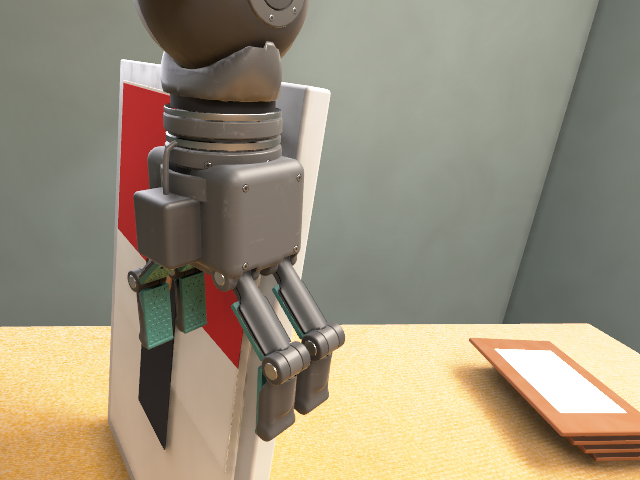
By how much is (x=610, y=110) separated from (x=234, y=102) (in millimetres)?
2403

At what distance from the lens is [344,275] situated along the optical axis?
2.298 metres

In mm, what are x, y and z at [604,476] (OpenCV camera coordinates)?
(512, 425, 853)

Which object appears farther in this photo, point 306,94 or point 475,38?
point 475,38

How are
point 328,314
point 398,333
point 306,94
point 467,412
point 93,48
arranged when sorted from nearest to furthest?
point 306,94 < point 467,412 < point 398,333 < point 93,48 < point 328,314

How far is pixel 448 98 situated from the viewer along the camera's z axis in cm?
216.2

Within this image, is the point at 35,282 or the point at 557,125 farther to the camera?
the point at 557,125

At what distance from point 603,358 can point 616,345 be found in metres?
0.142

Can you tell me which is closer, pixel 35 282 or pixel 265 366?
pixel 265 366

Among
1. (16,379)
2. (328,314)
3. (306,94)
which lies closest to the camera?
(306,94)

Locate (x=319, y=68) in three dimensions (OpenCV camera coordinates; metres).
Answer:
(-0.002, -0.702, 1.943)

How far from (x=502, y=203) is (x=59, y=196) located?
203.5 centimetres

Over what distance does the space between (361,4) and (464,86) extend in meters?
0.608

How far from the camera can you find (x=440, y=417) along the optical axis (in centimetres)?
94.3

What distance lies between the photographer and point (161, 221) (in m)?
0.235

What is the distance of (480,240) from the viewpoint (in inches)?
97.68

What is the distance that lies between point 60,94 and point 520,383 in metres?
1.723

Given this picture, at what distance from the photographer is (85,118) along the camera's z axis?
1743 millimetres

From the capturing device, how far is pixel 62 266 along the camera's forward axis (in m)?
1.887

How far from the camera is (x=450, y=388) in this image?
1.050 metres

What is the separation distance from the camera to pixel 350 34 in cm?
193.7

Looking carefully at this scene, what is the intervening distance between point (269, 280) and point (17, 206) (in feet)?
5.915

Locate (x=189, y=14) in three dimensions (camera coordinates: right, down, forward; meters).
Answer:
(-0.057, -0.098, 0.206)
